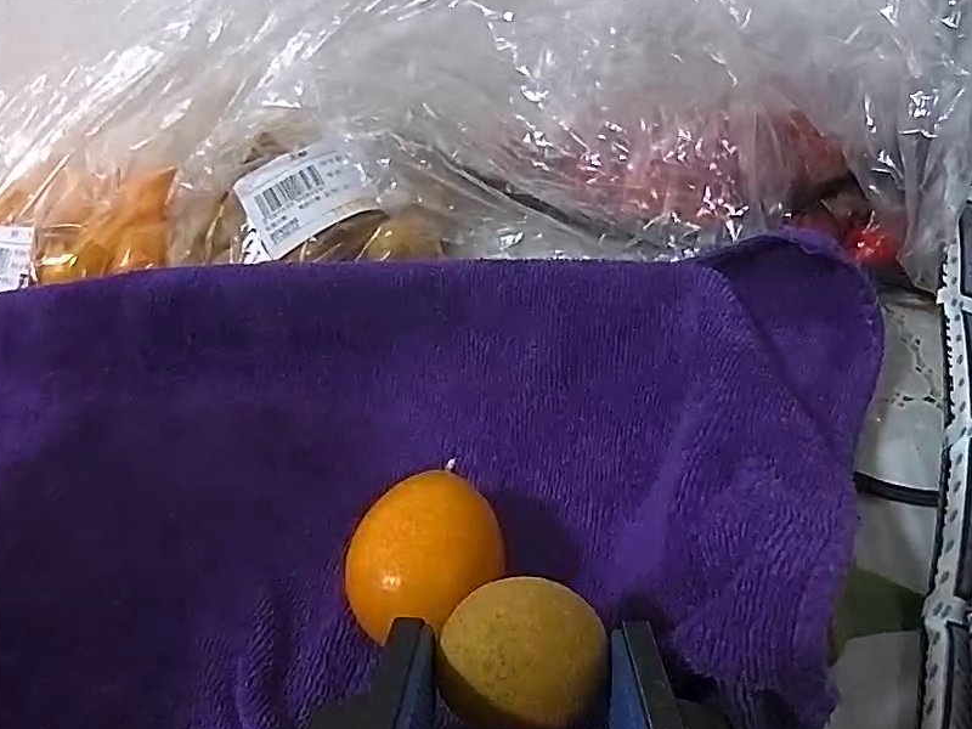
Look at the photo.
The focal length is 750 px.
Question: If pixels are streamed from the bottom row upward, does the orange kumquat arrive before the round yellow fruit at (523,670)?
Answer: no

Question: Say someone nudges the purple towel at (263,417) straight toward the middle of the picture. Would it slide right or left?
Answer: right

Question: If the photo were rotated 360 degrees, which side would the purple towel at (263,417) end up on, left or right?
Answer: left

